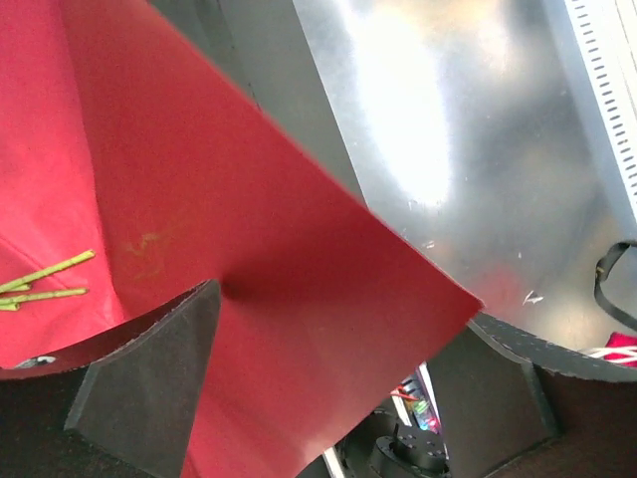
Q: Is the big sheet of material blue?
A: No, the big sheet of material is red.
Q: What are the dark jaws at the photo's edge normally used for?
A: Gripping and holding objects
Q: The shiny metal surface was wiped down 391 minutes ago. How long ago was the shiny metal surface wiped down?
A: 391 minutes ago
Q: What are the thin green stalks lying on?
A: The thin green stalks are lying on red material.
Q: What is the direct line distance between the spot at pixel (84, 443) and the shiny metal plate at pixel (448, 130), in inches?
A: 16.7
